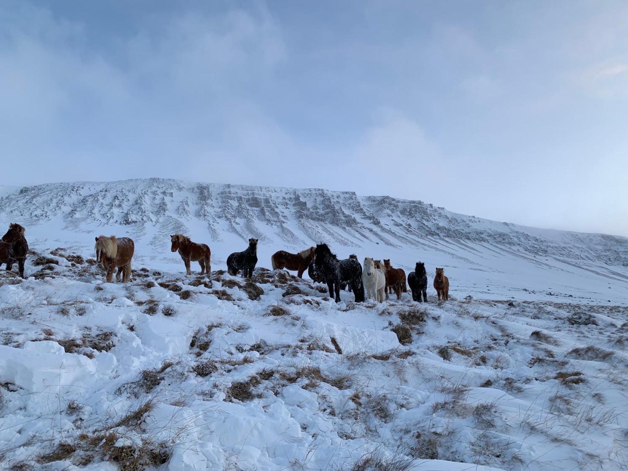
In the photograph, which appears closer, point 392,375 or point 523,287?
point 392,375

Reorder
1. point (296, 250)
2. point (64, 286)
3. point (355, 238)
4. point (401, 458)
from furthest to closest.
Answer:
point (355, 238) > point (296, 250) > point (64, 286) > point (401, 458)

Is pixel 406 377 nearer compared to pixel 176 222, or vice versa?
pixel 406 377

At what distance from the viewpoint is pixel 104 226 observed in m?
58.4

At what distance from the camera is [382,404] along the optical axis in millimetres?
3625

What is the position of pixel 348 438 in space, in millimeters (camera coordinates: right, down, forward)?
(362, 2142, 3039)

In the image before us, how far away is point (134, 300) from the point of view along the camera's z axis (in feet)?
21.5

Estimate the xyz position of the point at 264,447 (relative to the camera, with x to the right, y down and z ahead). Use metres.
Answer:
(-0.46, 1.98, 2.69)

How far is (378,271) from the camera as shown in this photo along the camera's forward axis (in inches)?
439

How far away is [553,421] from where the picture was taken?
3.22m

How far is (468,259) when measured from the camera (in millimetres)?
65250

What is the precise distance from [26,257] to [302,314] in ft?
32.2

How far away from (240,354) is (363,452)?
2.67 meters

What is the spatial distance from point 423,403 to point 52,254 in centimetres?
1480

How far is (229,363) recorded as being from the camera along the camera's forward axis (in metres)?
4.32

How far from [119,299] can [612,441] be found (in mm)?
7815

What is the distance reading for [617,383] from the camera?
4.39 metres

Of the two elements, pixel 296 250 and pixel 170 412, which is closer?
pixel 170 412

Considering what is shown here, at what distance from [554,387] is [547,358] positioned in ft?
5.15

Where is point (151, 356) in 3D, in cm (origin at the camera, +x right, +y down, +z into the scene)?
(-244, 183, 435)

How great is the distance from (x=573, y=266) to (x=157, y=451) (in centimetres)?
9252

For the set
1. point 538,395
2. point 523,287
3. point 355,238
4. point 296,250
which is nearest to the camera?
point 538,395

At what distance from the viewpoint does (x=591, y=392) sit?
4.09 meters
